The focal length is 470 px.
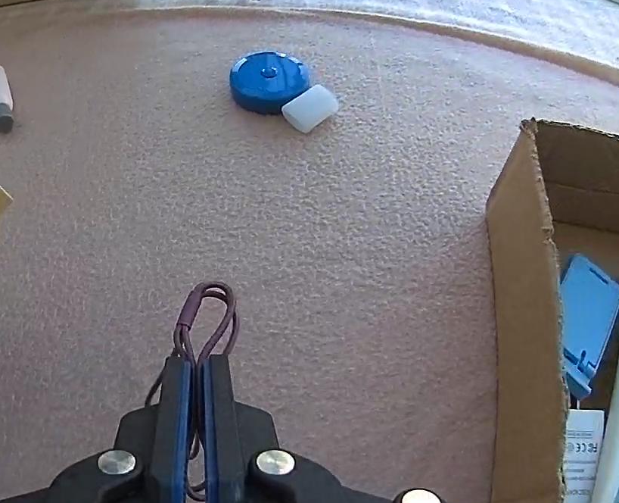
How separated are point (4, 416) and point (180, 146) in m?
0.175

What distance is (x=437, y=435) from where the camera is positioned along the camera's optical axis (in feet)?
0.604

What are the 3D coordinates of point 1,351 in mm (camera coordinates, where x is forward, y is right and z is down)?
(186, -146, 50)

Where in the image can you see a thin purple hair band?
[213, 315]

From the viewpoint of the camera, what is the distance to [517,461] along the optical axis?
6.00 inches

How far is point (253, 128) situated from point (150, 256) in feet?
0.327

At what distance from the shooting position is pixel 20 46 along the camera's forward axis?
1.048 feet

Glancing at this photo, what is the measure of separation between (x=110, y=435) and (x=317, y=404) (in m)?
0.088

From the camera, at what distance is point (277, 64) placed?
28.0 cm

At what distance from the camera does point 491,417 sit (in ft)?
0.620

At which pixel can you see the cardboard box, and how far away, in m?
[519,254], 0.189 m

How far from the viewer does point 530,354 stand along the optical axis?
0.536 feet

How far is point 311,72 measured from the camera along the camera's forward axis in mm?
297

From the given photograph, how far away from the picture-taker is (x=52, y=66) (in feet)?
0.986

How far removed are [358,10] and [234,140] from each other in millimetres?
180

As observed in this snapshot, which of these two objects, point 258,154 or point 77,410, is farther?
point 258,154

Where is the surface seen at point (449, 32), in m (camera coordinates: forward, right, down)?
(0.332, 0.120, -0.169)

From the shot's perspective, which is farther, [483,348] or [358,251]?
[358,251]
